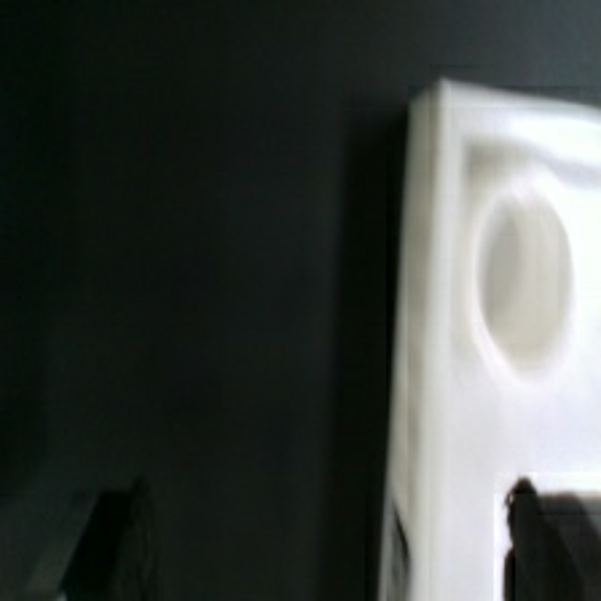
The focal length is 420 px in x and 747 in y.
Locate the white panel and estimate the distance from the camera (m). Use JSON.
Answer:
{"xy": [497, 296], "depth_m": 0.143}

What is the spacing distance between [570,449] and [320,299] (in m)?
0.09

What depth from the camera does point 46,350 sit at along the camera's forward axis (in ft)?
0.47

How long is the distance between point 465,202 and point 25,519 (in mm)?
162

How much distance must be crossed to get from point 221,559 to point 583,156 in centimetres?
14.5

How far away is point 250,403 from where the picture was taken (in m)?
0.14

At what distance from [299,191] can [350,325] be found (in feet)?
0.10

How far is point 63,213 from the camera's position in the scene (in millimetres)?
139

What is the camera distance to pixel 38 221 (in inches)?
5.49

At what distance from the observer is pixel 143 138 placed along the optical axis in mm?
137

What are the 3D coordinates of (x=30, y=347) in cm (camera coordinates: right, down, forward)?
(-9.2, 1.0, 14.3)

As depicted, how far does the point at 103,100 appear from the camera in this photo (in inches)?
5.36

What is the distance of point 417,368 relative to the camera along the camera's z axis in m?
0.15

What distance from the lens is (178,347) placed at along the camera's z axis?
5.65 inches

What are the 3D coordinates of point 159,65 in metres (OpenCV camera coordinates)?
(-0.046, -0.041, 0.136)
